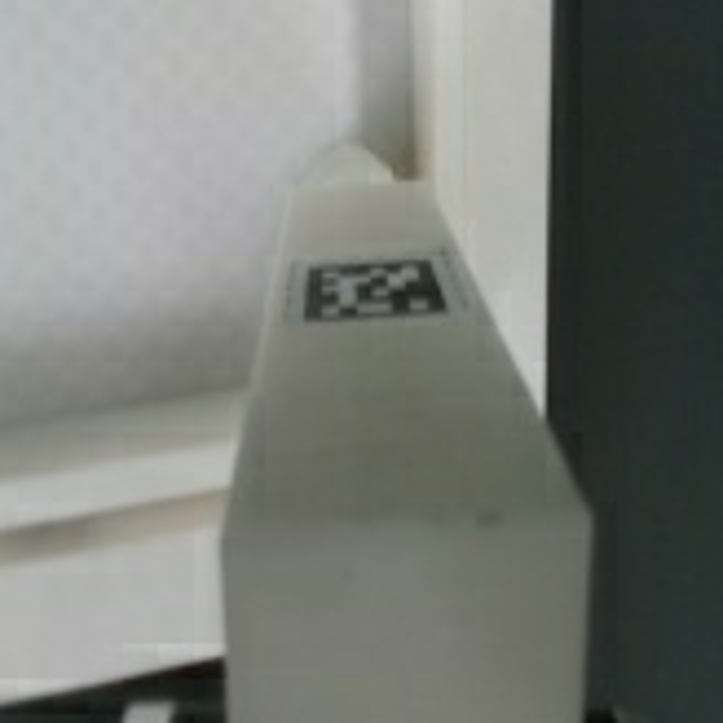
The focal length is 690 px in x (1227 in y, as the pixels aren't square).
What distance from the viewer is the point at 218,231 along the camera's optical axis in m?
0.19

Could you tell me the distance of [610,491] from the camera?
0.717 feet

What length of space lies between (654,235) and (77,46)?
0.16 meters

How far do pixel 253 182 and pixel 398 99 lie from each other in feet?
0.14

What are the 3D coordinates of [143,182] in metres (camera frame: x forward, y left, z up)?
(0.183, 0.058, 0.027)

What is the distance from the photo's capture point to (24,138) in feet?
0.58

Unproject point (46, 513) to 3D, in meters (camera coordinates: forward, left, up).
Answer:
(0.164, 0.075, -0.020)

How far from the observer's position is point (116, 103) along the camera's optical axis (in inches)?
7.07

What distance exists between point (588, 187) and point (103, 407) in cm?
14.1

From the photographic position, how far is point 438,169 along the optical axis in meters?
0.17

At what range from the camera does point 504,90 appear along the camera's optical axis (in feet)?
0.55

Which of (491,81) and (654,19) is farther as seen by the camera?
(654,19)

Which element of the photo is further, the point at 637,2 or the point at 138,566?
the point at 637,2

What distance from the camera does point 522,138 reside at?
168mm

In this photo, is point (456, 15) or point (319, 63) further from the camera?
point (319, 63)

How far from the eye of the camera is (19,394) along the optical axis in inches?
7.35

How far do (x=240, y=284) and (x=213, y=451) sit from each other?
0.03 metres

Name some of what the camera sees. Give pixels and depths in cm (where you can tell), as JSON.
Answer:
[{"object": "panel", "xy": [63, 213], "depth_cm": 18.2}, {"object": "leg", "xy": [394, 522]}]
